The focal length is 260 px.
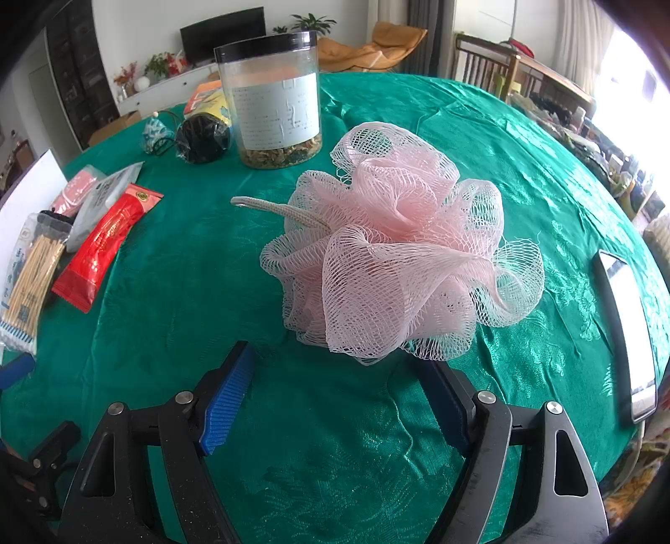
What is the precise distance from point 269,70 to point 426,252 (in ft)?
0.557

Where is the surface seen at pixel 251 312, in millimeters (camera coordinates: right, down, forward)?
(-43, 18, 133)

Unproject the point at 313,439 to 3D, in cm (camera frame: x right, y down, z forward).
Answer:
(-0.8, 7.1, 9.7)

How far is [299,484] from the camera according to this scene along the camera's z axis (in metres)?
0.086

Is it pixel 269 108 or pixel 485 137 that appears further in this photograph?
pixel 485 137

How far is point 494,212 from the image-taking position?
8.5cm

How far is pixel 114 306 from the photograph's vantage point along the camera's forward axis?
0.447 feet

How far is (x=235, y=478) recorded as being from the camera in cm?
8.5

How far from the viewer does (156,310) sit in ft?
0.441

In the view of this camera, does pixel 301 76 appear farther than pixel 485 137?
No

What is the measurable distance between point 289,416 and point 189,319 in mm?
78

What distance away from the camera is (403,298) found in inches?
3.00

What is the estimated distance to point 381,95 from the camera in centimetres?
33.2

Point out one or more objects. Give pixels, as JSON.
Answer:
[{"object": "pink loofah", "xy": [398, 247]}]

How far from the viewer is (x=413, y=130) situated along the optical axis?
0.249 m

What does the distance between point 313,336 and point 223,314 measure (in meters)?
0.055

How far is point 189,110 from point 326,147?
27.6 centimetres
